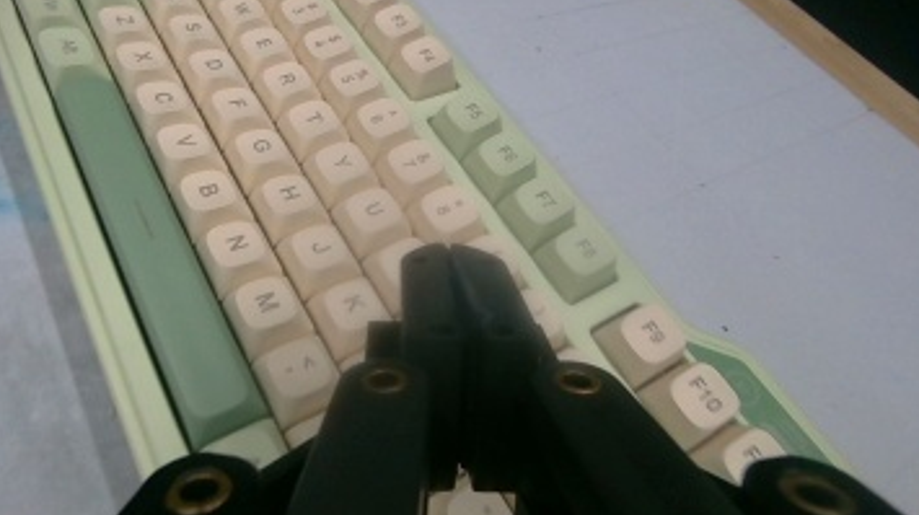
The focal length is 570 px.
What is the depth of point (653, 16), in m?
0.31
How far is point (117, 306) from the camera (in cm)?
13.8
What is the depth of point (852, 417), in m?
0.19
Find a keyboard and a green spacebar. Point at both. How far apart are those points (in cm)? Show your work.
Keyboard: at (273, 138), depth ≈ 16.5 cm
Green spacebar: at (192, 342), depth ≈ 12.9 cm
Gap across the image ≈ 5.7 cm
Depth gap = 16.5 − 12.9 = 3.6 cm
Distance = √(gap across the image² + depth gap²) = √(5.7² + 3.6²) = 6.7 cm
